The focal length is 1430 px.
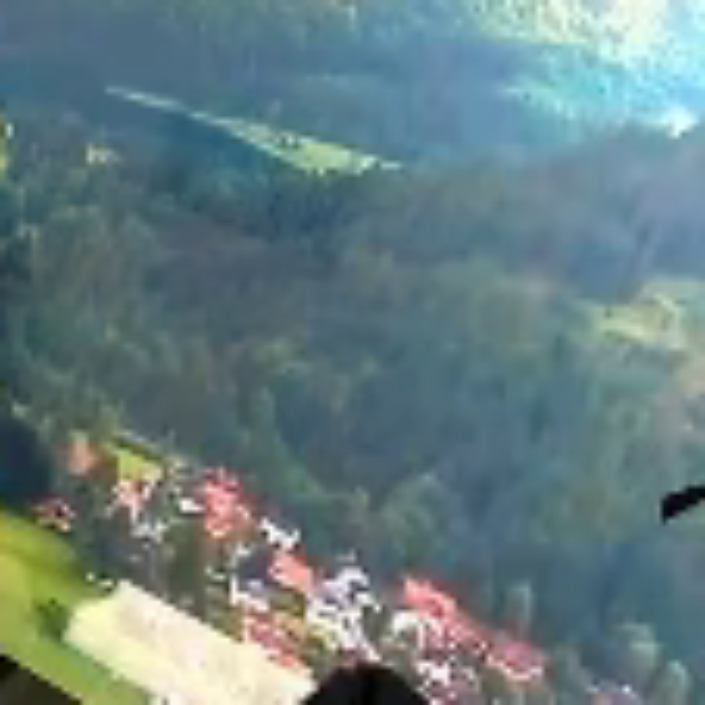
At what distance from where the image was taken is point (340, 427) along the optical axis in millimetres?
505

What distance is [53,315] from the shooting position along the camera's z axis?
56.8cm

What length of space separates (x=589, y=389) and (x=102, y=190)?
0.700 feet

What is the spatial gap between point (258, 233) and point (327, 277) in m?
0.034

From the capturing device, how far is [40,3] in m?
0.588

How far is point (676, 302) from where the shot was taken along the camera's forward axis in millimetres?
457

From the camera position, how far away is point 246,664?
0.513m

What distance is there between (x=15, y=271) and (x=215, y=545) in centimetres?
14.5

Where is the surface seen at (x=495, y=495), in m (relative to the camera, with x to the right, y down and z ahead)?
(0.048, 0.048, 0.475)

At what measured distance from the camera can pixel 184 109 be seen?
55.2 cm

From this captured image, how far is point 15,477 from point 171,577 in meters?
0.084

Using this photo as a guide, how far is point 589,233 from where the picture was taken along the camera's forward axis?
473 millimetres

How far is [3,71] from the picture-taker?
59.3cm

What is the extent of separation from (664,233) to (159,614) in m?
0.230

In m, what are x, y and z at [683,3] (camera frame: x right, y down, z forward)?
(0.104, -0.109, 0.471)

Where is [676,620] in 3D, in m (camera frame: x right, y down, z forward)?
(0.102, 0.084, 0.443)

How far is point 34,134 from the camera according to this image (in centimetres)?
58.2
